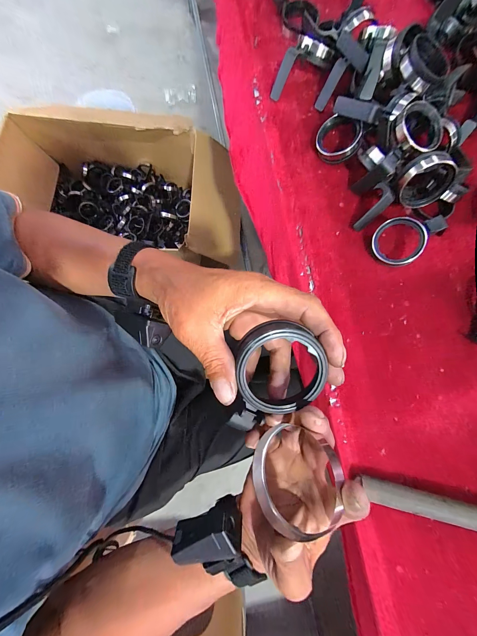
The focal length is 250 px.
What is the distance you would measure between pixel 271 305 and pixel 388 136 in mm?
403

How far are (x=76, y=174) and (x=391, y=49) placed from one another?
1.23 meters

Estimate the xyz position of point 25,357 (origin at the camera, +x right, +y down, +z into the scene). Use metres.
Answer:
(-0.162, 0.030, 0.191)

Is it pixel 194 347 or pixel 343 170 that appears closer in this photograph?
pixel 194 347

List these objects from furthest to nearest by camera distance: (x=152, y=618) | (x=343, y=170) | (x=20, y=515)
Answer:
(x=343, y=170), (x=152, y=618), (x=20, y=515)

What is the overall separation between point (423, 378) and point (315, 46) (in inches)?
23.90

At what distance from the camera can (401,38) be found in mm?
387

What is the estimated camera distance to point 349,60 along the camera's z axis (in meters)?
0.44

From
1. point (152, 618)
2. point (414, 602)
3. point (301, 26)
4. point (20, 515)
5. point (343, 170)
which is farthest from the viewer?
point (301, 26)

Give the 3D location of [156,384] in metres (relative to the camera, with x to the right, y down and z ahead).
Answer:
(-0.135, 0.110, 0.411)

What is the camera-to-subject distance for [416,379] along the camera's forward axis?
1.248ft

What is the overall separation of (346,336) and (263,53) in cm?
56.2

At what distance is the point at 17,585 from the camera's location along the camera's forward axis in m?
0.17

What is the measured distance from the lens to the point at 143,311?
258 mm

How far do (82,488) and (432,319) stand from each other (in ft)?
1.69

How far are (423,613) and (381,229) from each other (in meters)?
0.54

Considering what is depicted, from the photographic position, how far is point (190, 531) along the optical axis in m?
0.24

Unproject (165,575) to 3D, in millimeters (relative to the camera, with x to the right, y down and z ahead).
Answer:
(-76, 267, 258)

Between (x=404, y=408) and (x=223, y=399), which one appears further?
(x=404, y=408)

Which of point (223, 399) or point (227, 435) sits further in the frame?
point (227, 435)

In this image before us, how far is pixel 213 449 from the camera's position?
0.43 metres

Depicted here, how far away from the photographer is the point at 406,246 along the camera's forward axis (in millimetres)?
428

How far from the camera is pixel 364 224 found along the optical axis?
0.41m
